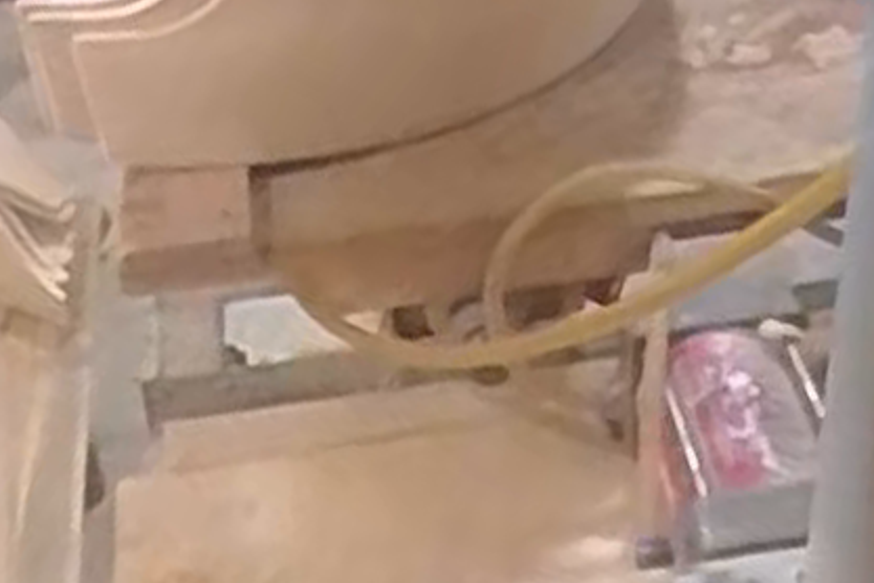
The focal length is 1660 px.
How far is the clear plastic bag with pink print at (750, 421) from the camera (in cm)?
81.9
